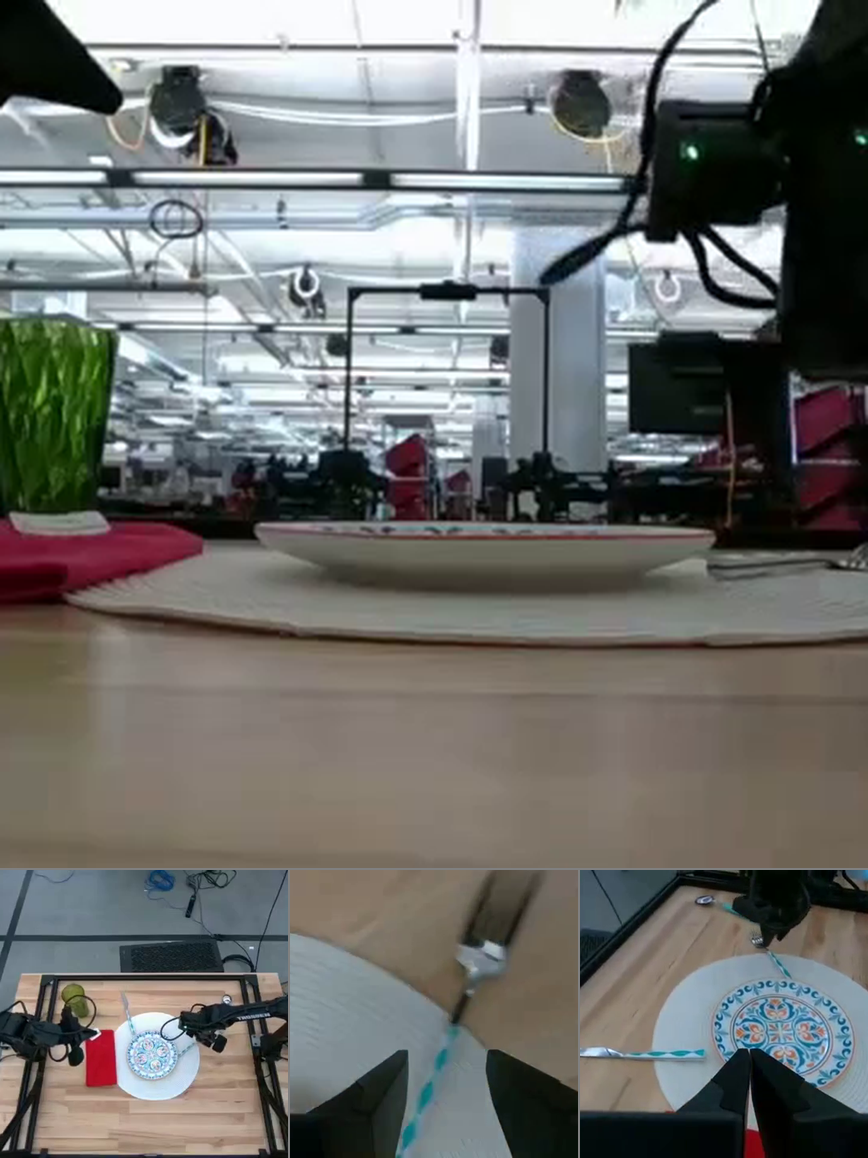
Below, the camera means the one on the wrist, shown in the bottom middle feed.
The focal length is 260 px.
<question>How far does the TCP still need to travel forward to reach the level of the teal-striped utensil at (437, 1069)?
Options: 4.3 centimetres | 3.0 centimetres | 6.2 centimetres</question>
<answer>3.0 centimetres</answer>
